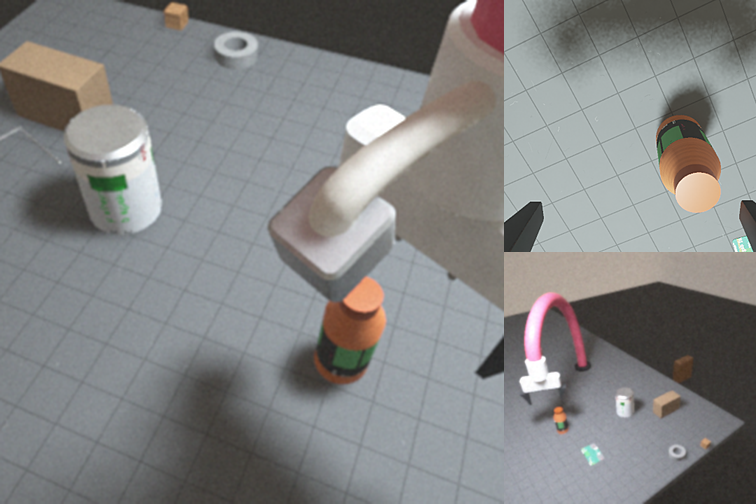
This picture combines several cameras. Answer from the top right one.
<question>Would the hand remain short of the bottle following a 3.9 cm forward move along its axis? Write 1 for yes and 0 for no.</question>
<answer>1</answer>
<question>What left/right and up/down correction puts the bottle dead ahead of the jaws? Reply in plain English.</question>
<answer>The offset is 3.3 cm to the right and 0.0 cm up.</answer>
